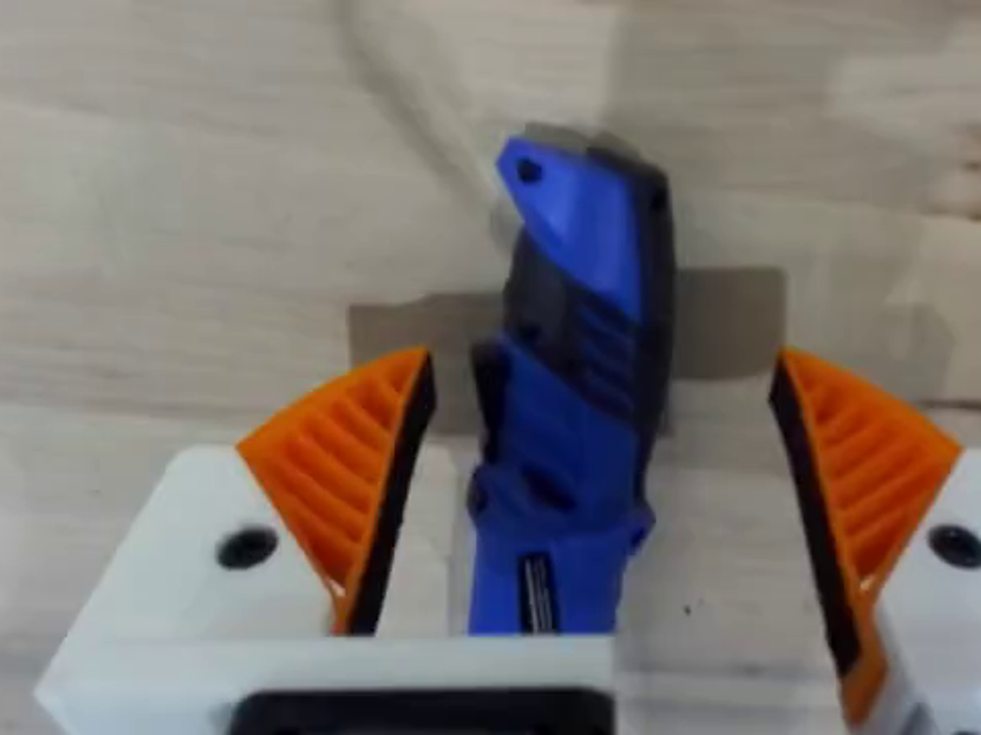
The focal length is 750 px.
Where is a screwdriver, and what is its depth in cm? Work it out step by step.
Pixel: (575, 409)
Edges: (477, 382), (664, 403)
Span in the image = √((664 - 477)² + (403 - 382)²) = 188 px
Real span ≈ 5.4 cm
Distance from the camera = focal length × real span / span in the image = 750 × 5.4 / 188 = 21.5 cm
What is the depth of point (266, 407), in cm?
24.3
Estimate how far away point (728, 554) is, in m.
0.27
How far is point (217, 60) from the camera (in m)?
0.21
